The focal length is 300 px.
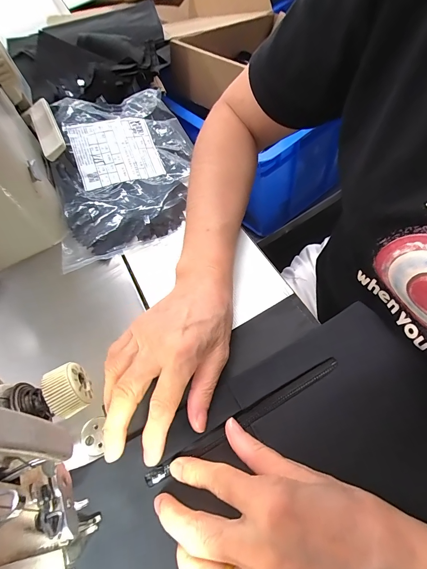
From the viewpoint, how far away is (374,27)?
0.20 m

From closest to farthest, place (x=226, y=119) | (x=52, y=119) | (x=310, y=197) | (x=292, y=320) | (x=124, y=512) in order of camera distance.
(x=124, y=512) < (x=292, y=320) < (x=226, y=119) < (x=52, y=119) < (x=310, y=197)

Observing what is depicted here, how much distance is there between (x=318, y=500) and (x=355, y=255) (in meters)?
0.19

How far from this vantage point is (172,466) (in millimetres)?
208

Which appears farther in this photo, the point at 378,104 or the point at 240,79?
the point at 240,79

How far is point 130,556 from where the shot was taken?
18.8 centimetres

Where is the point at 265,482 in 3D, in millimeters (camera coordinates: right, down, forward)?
(28, 106, 162)

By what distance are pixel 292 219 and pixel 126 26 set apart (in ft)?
1.40

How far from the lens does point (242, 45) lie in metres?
0.64

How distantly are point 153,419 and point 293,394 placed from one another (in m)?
0.10

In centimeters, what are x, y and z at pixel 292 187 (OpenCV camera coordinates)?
(14.6, -17.8, 55.7)

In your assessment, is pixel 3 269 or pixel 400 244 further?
pixel 3 269

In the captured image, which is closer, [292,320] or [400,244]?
[400,244]

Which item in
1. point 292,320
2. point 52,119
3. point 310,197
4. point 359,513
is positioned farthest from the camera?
point 310,197

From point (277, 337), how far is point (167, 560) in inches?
6.27

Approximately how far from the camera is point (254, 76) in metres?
0.28

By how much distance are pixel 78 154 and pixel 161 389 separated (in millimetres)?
275

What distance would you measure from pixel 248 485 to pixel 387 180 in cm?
20.7

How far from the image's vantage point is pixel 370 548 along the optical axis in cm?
14.1

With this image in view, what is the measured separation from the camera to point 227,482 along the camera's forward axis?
0.17 m

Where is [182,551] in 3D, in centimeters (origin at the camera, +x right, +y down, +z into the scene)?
(-1.7, 14.6, 16.6)

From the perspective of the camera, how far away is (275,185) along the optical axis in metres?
0.52

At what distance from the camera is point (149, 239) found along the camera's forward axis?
1.043 feet
